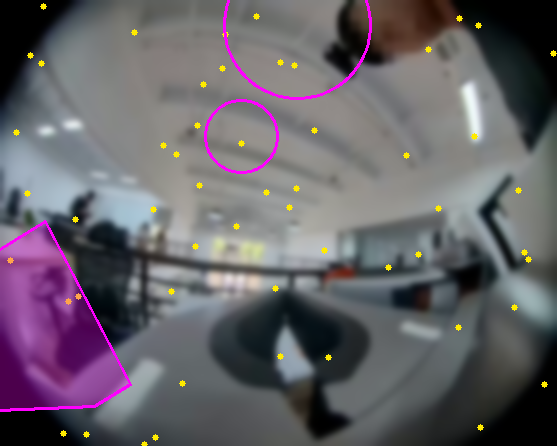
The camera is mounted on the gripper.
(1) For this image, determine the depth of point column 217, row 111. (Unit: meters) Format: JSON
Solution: {"answer_m": 2.03}
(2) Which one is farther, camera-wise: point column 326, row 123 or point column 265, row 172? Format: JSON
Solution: {"answer": "point column 265, row 172"}
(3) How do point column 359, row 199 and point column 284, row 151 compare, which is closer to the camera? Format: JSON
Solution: {"answer": "point column 284, row 151"}
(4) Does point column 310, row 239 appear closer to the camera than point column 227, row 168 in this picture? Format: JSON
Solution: {"answer": false}
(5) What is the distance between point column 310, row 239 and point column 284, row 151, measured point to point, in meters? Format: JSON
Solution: {"answer_m": 4.19}
